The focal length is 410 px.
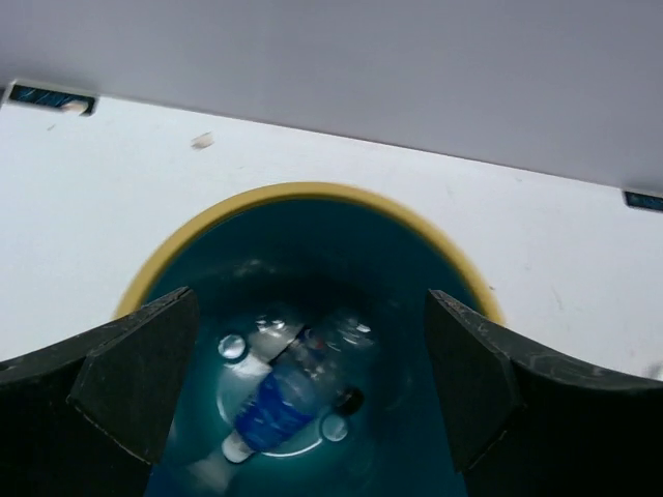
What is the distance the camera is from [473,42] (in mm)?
465

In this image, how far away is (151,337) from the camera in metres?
0.110

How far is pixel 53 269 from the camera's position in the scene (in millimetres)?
486

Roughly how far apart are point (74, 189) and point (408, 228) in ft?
1.499

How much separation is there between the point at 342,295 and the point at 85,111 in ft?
1.487

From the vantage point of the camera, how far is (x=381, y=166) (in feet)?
2.055

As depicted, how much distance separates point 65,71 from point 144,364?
0.596 m

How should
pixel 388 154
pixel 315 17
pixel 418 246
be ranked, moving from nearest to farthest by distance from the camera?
pixel 418 246 → pixel 315 17 → pixel 388 154

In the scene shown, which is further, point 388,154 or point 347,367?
point 388,154

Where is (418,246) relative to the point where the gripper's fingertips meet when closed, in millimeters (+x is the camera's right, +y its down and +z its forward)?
(74, -21, 147)

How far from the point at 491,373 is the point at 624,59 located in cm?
55.6

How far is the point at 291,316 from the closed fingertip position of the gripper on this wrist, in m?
0.320

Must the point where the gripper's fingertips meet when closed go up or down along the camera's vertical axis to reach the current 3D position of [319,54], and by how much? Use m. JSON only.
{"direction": "up", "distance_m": 0.259}

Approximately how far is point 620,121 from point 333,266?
0.486m

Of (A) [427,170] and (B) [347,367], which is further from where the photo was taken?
(A) [427,170]

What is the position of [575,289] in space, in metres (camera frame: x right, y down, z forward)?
(0.386, 0.057, 0.618)

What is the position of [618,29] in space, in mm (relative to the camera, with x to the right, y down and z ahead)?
(321, -242, 438)

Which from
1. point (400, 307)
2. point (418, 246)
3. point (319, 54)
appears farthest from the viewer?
point (319, 54)

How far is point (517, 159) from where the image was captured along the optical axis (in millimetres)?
654

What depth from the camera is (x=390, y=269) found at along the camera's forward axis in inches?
13.37

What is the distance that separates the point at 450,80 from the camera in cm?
51.7

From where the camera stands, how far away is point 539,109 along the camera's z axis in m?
0.550

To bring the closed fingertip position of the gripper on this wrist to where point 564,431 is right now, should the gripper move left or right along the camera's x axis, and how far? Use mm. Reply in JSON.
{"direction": "right", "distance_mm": 42}

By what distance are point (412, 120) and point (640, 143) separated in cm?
34.4

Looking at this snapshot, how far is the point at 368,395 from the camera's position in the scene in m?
0.456

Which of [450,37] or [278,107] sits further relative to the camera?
[278,107]

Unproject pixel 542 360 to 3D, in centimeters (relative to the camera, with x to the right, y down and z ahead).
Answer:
(4.4, 2.2, 8.1)
